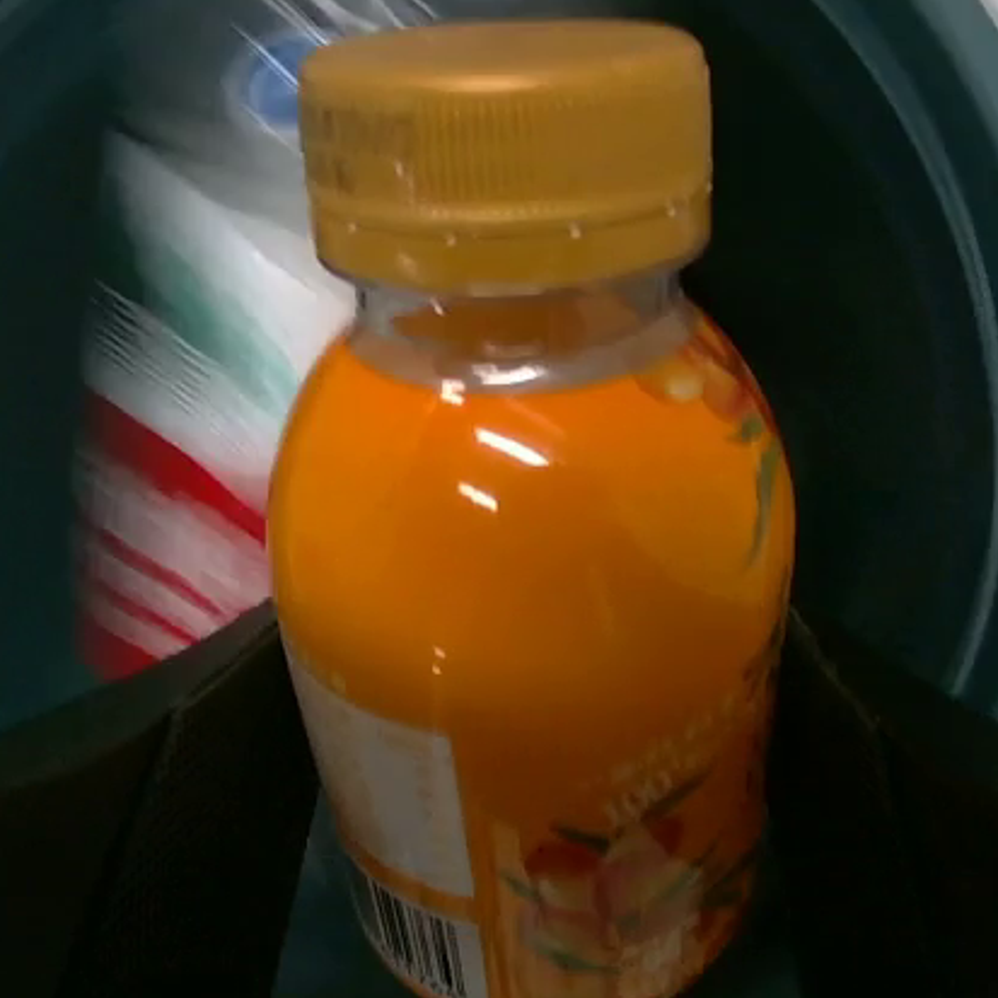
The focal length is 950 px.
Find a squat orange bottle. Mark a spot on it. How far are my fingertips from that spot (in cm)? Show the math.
Where the fingertips would meet: at (547, 591), depth: about 14.9 cm
Squat orange bottle: at (535, 520), depth: about 9.2 cm
Forward = object depth - fingertip depth = 9.2 - 14.9 = -5.7 cm
Right of the fingertips: about 0.1 cm
Down from the fingertips: about -1.3 cm
Straight-line distance = sqrt(forward^2 + right^2 + down^2) = sqrt((-5.7)^2 + 0.1^2 + (-1.3)^2) = 5.8 cm
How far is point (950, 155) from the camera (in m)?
0.14
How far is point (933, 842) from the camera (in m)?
0.07
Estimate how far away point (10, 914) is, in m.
0.06
